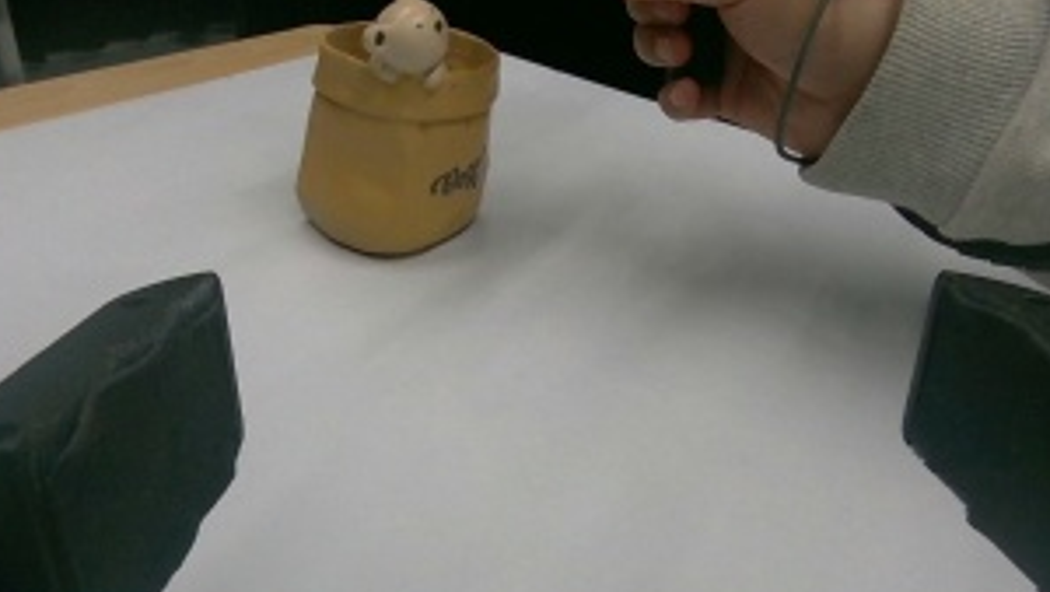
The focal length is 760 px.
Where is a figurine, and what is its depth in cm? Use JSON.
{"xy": [407, 33], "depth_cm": 26.6}
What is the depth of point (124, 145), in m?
0.38
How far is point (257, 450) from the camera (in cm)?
22.7
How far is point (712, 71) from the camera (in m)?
0.31
